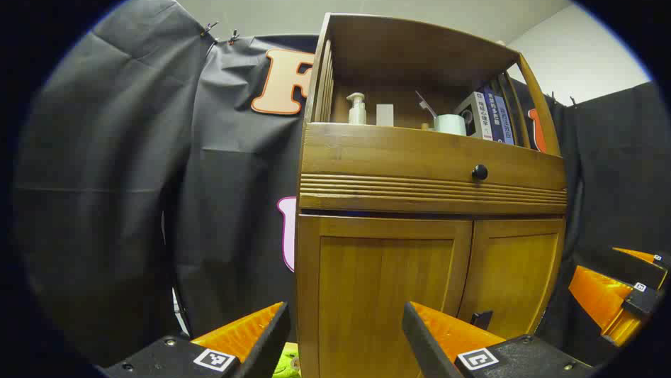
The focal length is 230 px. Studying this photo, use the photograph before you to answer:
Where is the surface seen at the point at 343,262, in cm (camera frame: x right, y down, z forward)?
(1.0, 11.7, 30.4)

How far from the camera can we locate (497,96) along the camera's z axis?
0.521 meters

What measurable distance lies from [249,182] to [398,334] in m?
0.559

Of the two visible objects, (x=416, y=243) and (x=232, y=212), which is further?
(x=232, y=212)

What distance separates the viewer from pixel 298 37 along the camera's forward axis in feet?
2.466

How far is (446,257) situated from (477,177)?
15.0 cm

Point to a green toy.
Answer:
[285,372]

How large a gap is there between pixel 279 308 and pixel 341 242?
7.22 inches

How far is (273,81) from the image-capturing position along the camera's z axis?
703mm

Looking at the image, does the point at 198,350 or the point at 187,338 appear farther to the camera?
the point at 187,338

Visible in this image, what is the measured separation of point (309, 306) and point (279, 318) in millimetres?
211

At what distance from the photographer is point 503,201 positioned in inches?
11.86

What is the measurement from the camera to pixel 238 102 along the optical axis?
0.653 meters

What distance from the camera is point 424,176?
312 millimetres

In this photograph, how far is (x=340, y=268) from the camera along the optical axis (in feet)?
0.997

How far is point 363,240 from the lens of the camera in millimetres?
306

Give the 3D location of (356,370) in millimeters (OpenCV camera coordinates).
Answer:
(32, 375, 286)

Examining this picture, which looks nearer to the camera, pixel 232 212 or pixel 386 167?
pixel 386 167
